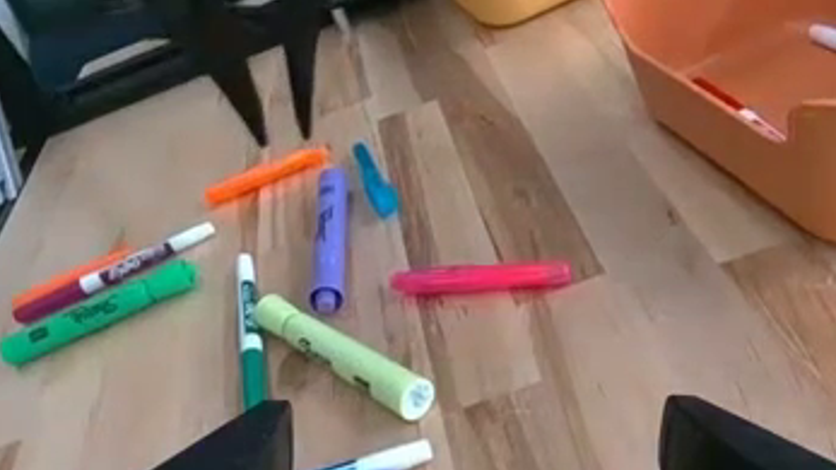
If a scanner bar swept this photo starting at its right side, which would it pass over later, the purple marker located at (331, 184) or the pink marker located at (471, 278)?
The purple marker.
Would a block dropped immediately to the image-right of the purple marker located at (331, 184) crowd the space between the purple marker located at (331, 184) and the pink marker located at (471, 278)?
Yes.
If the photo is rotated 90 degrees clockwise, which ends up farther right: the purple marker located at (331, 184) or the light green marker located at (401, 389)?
The purple marker.
